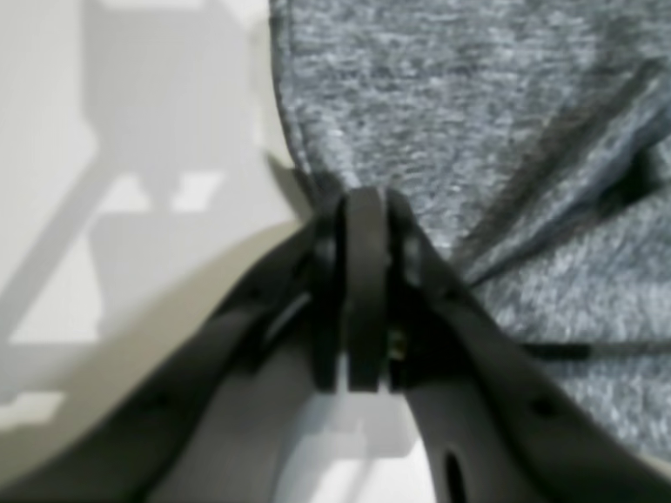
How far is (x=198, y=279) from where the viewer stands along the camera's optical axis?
0.392 feet

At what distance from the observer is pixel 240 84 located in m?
0.120

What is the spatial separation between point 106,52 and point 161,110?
0.019 metres

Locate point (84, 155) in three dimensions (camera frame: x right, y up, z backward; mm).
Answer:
(-61, 24, -120)

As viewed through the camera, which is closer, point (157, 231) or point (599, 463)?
point (599, 463)

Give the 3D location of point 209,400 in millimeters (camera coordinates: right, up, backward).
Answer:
(-17, -20, -64)

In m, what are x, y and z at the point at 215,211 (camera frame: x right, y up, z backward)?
(-0.030, 0.010, -0.120)

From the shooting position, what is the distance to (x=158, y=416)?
6.1 centimetres

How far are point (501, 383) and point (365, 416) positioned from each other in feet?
0.207

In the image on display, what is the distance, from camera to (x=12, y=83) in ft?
0.393

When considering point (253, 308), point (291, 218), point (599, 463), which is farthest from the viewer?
point (291, 218)

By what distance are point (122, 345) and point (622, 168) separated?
0.136m

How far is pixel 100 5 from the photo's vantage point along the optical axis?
0.392ft

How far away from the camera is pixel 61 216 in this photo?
12.0cm

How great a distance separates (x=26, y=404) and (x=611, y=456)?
5.06 inches

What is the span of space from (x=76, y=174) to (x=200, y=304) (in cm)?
4.4

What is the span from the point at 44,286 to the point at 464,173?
0.110 meters

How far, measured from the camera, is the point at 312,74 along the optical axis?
12.0cm

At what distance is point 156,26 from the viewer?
119 millimetres

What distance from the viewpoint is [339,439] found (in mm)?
121

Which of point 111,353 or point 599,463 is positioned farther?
point 111,353

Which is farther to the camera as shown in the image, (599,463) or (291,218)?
(291,218)

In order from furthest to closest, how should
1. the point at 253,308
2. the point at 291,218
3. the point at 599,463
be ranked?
the point at 291,218 → the point at 253,308 → the point at 599,463
